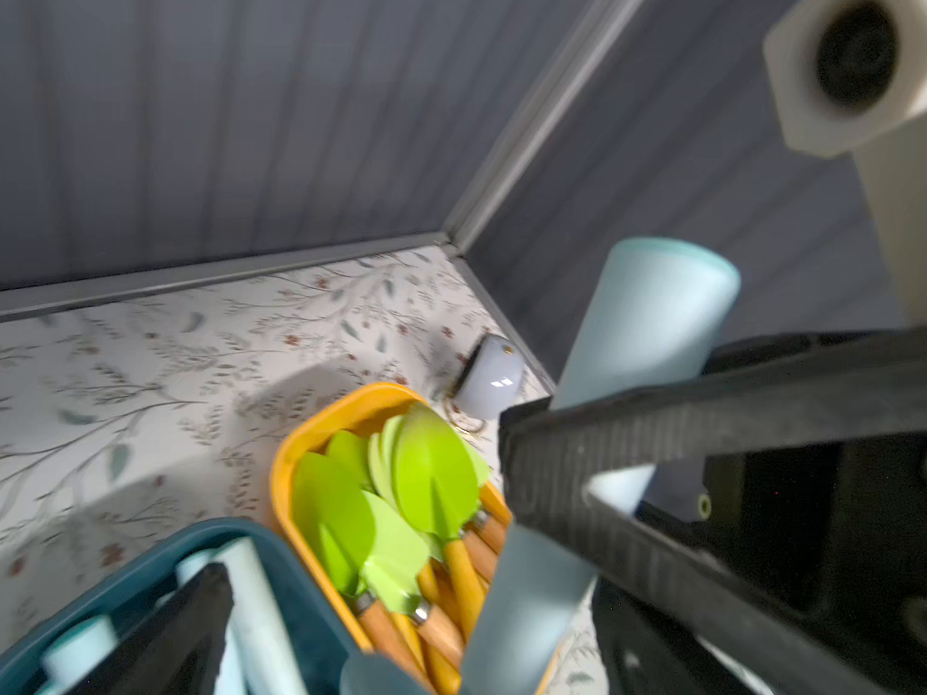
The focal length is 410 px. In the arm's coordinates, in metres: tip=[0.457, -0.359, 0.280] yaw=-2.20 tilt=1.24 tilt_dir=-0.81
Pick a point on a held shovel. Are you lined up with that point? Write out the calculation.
Held shovel: pixel (641, 327)
Going straight down, the gripper lands at: (246, 672)
Gap right in the picture ≈ 0.012 m
Gap up in the picture ≈ 0.025 m
Picture right, in the arm's axes = (cos(yaw), sin(yaw)) = (cos(-2.20), sin(-2.20)) = (-0.589, -0.808)
Picture up, in the arm's axes = (-sin(yaw), cos(yaw)) = (0.808, -0.589)
Move = gap right · picture right + gap up · picture up = 0.012 · (-0.589, -0.808) + 0.025 · (0.808, -0.589) = (0.013, -0.024) m
Target = tip + move = (0.457, -0.359) + (0.013, -0.024) = (0.470, -0.383) m
Length of the move = √(0.013² + (-0.024)²) = 0.027 m
Lined up (within 0.02 m)? 0.027 ≥ 0.02, so no
